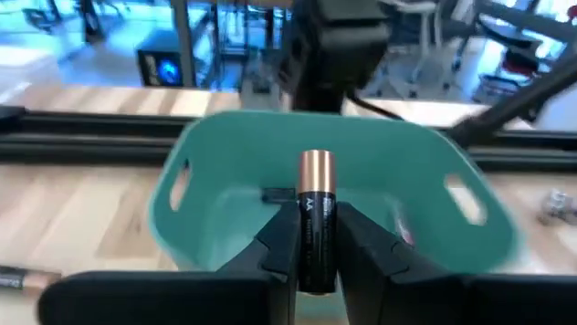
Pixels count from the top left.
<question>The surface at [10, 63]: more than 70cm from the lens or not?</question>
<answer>yes</answer>
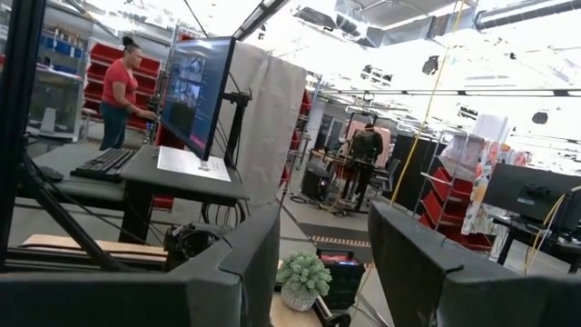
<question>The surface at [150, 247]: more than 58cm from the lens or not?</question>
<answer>yes</answer>
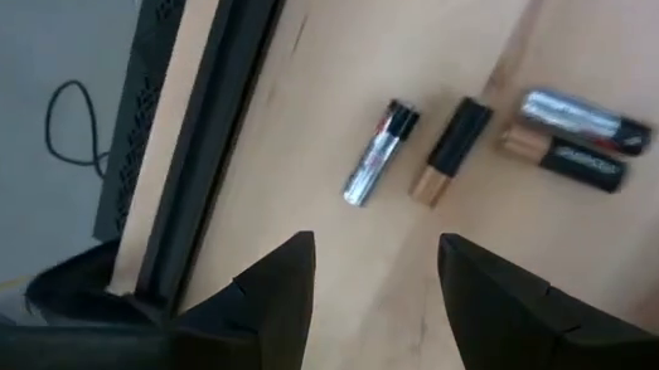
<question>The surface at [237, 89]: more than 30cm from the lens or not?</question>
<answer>no</answer>
